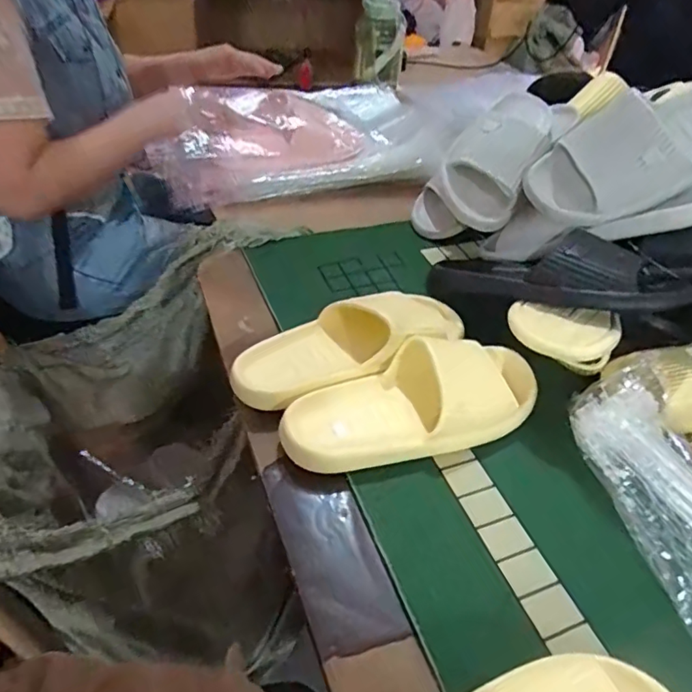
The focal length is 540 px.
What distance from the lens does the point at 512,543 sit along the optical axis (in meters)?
0.448

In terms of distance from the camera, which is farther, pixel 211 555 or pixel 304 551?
pixel 211 555

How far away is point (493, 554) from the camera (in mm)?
443

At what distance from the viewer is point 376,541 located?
0.447m

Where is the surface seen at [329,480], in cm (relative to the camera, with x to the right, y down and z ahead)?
(-1.4, 11.9, 48.0)

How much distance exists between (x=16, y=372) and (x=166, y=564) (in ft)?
1.406

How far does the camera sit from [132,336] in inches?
36.34

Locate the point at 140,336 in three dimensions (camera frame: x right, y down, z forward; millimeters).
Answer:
(-351, -16, 923)

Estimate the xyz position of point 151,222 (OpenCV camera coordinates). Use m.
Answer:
(-0.384, -0.244, 1.071)

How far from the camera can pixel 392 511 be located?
467 mm

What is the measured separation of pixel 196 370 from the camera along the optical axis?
95.9 centimetres

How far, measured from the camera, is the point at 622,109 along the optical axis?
23.54 inches

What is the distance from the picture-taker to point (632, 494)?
469 millimetres

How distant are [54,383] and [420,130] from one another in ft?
2.556

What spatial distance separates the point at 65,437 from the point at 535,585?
0.864 m

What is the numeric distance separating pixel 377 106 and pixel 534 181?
2.003ft

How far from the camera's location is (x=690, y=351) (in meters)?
0.581

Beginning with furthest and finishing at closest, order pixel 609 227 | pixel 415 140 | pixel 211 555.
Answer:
pixel 415 140 > pixel 211 555 > pixel 609 227

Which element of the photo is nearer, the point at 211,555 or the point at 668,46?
the point at 211,555

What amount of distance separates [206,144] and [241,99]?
0.244 m

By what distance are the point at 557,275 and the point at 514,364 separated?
0.108 metres

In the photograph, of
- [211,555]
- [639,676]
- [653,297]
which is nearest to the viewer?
[639,676]

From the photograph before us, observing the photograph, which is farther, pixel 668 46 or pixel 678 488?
pixel 668 46
